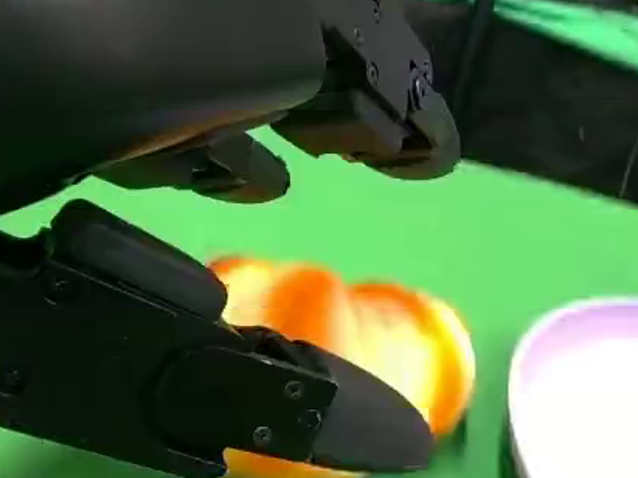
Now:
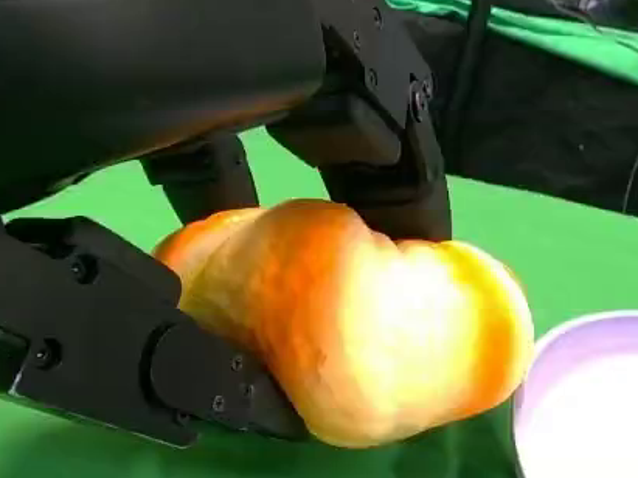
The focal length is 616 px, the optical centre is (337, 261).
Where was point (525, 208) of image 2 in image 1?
[526, 197]
